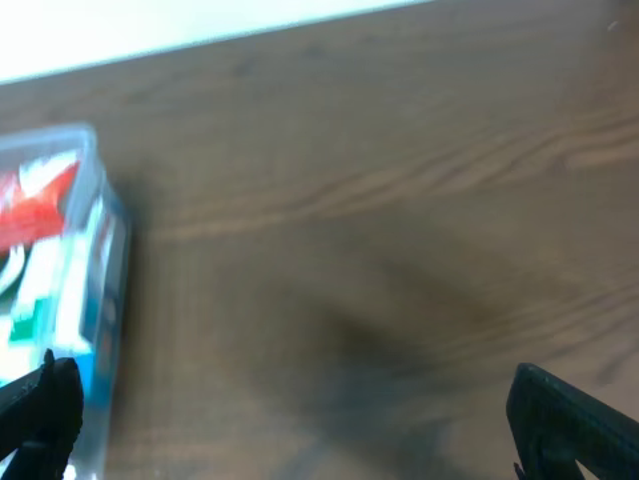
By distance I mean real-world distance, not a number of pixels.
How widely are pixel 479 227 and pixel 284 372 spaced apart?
197mm

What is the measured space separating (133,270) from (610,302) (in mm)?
369

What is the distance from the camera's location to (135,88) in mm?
528

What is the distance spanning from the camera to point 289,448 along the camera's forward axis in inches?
10.71

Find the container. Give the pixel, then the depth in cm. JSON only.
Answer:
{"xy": [99, 228], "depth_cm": 32.3}

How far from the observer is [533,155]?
407 millimetres

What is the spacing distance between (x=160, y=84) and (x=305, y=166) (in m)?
0.25

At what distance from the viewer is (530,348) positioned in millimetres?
300

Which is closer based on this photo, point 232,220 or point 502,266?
point 502,266

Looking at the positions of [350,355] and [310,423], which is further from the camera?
[350,355]

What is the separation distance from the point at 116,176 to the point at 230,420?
283 mm

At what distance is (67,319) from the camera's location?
10.63 inches

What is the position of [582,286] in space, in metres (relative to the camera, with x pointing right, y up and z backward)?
(0.191, -0.033, -0.325)

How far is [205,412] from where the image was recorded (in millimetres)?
288

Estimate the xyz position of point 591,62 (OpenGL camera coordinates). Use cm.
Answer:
(29.5, 19.3, -48.2)

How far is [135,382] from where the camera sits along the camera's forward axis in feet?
1.00

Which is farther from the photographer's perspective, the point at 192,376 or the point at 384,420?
the point at 192,376

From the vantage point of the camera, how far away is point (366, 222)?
14.78 inches
